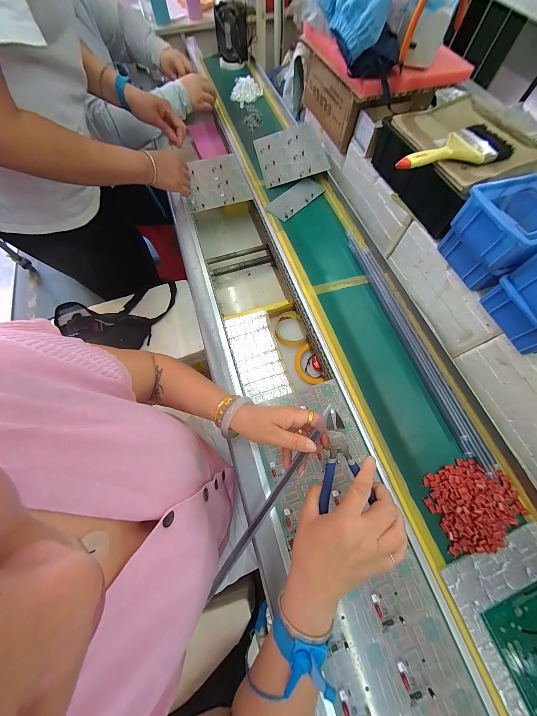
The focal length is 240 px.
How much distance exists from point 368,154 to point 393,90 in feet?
0.35

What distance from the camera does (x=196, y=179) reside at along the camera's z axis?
27.44 inches

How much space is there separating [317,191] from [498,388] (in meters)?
0.62

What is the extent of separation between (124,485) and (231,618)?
0.49 metres

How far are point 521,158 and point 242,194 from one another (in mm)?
585

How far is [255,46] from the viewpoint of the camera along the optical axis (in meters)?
1.02

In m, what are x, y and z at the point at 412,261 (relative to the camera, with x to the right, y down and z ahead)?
(0.335, -0.225, 0.550)

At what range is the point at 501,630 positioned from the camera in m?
0.31

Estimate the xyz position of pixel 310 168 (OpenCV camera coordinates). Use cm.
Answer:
(11.5, -51.1, 63.7)

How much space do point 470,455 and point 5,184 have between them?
995 mm

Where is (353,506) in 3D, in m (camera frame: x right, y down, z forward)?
(0.087, 0.152, 0.241)

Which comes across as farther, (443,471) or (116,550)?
(443,471)

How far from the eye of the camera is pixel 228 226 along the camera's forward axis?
785 mm

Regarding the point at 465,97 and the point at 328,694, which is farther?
the point at 465,97

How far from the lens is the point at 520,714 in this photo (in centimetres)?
28.9

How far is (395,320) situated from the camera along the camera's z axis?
50.1cm

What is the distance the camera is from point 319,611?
0.744ft

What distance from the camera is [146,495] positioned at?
0.769ft

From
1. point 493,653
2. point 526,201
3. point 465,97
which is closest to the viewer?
point 493,653

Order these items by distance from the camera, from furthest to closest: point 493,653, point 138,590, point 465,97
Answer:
point 465,97 → point 493,653 → point 138,590

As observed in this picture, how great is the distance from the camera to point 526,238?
33.4 cm

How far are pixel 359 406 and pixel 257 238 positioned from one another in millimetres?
646

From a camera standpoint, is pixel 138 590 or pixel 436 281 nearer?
pixel 138 590
